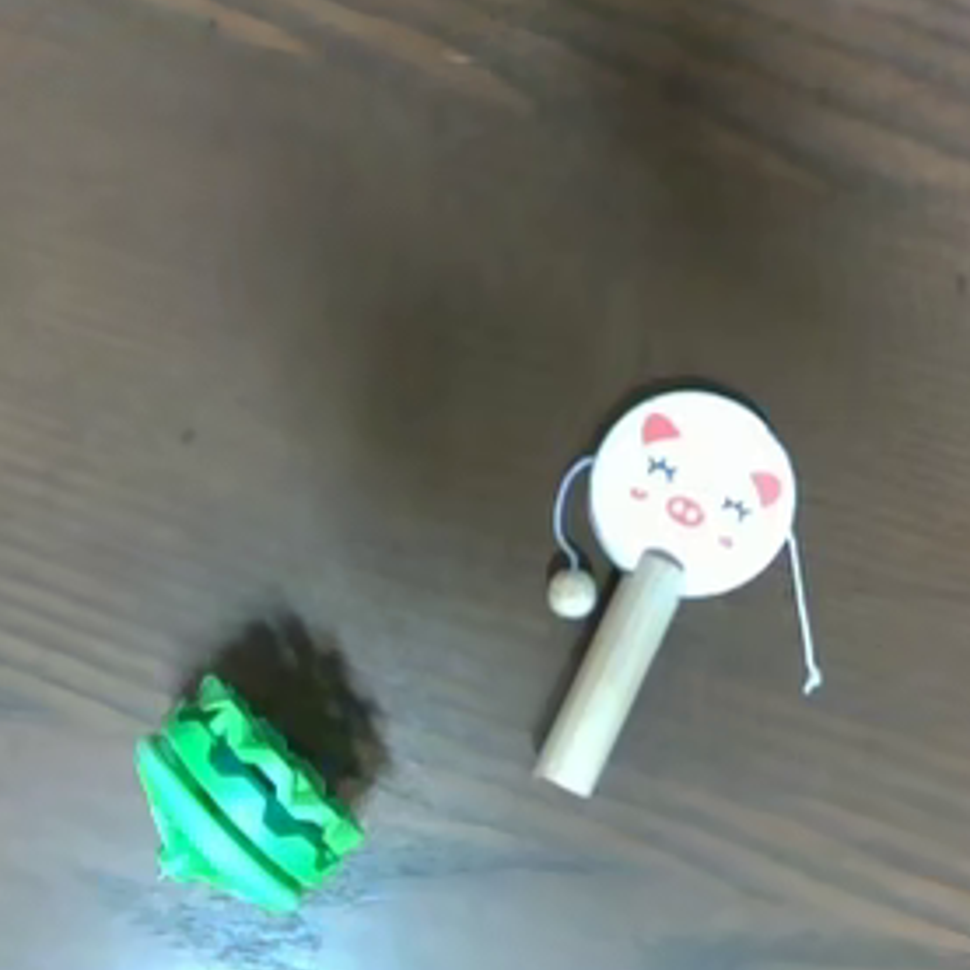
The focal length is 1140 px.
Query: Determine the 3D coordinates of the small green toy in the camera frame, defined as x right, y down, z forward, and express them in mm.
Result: (-37, 68, 231)
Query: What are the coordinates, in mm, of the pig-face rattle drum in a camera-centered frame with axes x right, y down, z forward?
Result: (61, -1, 278)
